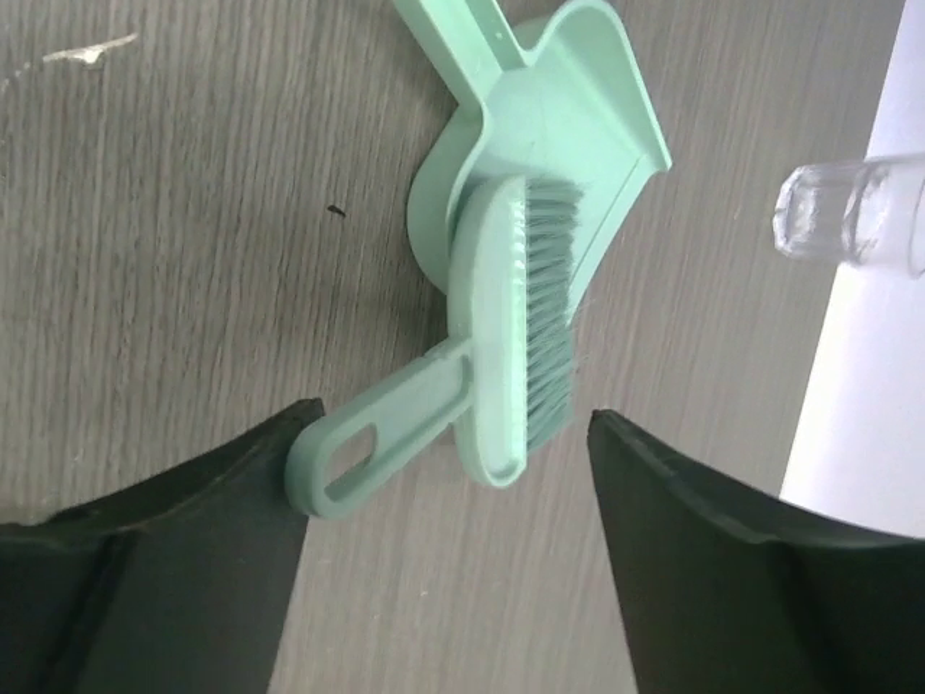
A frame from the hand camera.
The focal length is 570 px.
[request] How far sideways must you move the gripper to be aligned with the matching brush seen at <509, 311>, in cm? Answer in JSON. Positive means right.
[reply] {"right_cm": 1.9}
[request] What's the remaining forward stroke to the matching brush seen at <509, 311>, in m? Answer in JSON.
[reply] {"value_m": 0.060}
